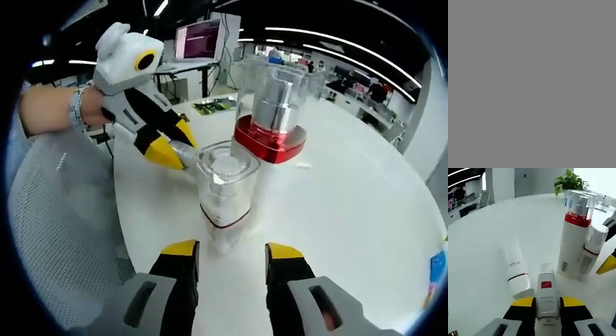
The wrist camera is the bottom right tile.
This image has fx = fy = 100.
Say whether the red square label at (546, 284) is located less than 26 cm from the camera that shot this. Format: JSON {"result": true}
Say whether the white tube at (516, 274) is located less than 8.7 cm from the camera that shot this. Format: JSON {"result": false}
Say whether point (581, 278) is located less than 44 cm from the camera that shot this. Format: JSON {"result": true}
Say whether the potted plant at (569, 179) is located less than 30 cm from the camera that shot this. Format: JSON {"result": false}
